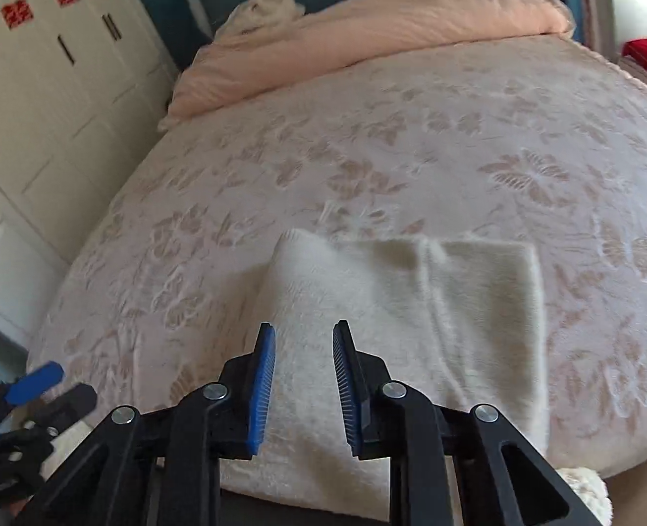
**Question:** For this photo, is pixel (209, 353) or pixel (424, 37) closer to the camera?
**Answer:** pixel (209, 353)

**Question:** Check: pixel (323, 127) nearer than 120 centimetres to camera?
**Answer:** yes

**Question:** What distance separates pixel (209, 353) from pixel (424, 37) in centimeters?
**Answer:** 113.0 centimetres

**Question:** Let me know the depth of pixel (557, 140). Use centimeters.
**Answer:** 38.9 centimetres

**Question:** Less than 20 centimetres between the lens and pixel (379, 250)?
**Answer:** no

**Question:** Is pixel (124, 236) nearer the camera than pixel (120, 77), or is it the reverse?
**Answer:** pixel (124, 236)

